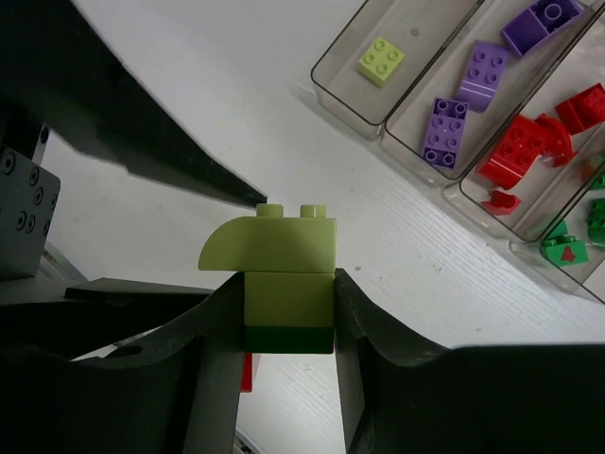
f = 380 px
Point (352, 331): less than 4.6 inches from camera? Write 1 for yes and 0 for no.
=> 1
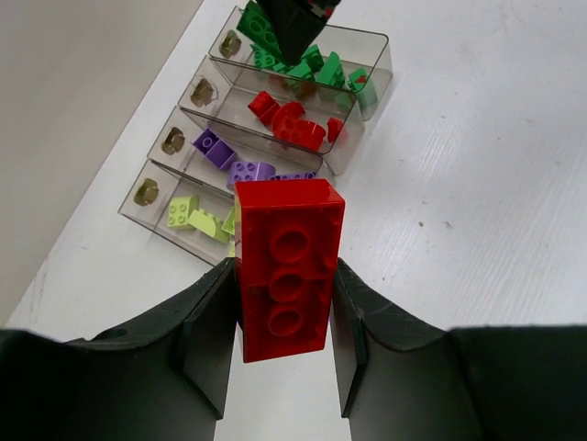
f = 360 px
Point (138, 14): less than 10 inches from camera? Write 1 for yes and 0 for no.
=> 0
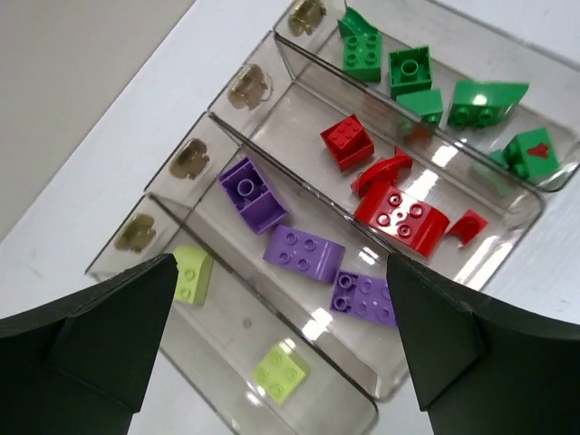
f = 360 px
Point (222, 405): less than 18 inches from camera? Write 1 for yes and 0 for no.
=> 1
